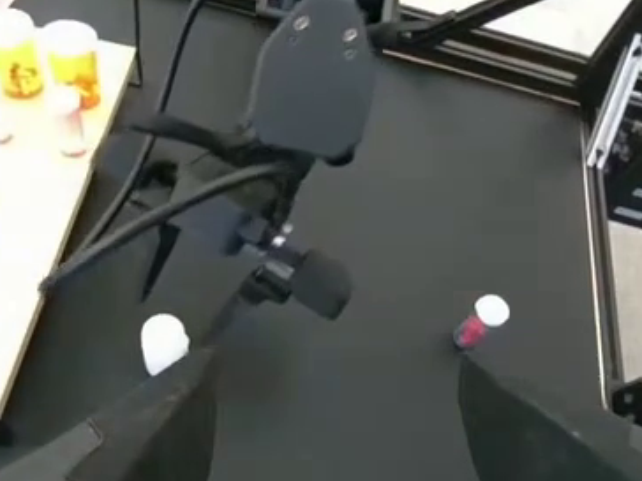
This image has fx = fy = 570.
1. Which sits in front relative to the camera, the spot at column 627, row 471 or the spot at column 591, row 240?
The spot at column 627, row 471
2. Which is nearer to us in this shot, the spot at column 334, row 446 or the spot at column 538, row 425?
The spot at column 538, row 425
3. So is the spot at column 52, row 9 further from the camera than 0.9 m, would you say?
No
4. Compute the depth of the spot at column 48, row 310 in camera coordinates. I need it in metres.
0.457 m
5. what is distance between the spot at column 52, row 9 and the spot at column 627, row 471
I need it in metres.
0.741 m
6. how far away is the spot at column 334, row 446 from the spot at column 591, row 240
I need it in metres.
0.371 m
7. Tell me the distance between the camera and the spot at column 258, row 451. I need it in metres.
0.430 m
